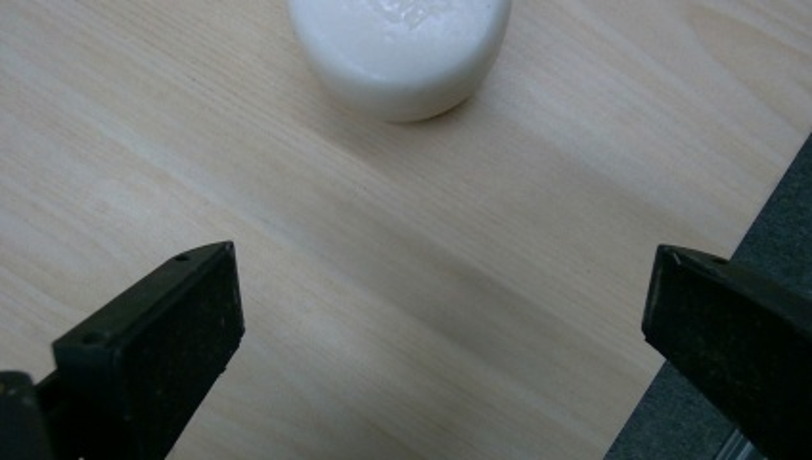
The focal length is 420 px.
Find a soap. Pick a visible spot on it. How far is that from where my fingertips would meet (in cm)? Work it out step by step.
Where the fingertips would meet: at (438, 254), depth ~ 11.2 cm
Soap: at (401, 50), depth ~ 11.3 cm
Ahead = object depth - fingertip depth = 11.3 - 11.2 = 0.1 cm
Right of the fingertips ~ -1.0 cm
Down from the fingertips ~ -5.5 cm
Straight-line distance = sqrt(ahead**2 + right**2 + down**2) = sqrt(0.1**2 + (-1.0)**2 + (-5.5)**2) = 5.6 cm
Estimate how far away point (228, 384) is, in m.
0.15
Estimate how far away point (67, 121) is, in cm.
15.3
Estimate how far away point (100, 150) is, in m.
0.15
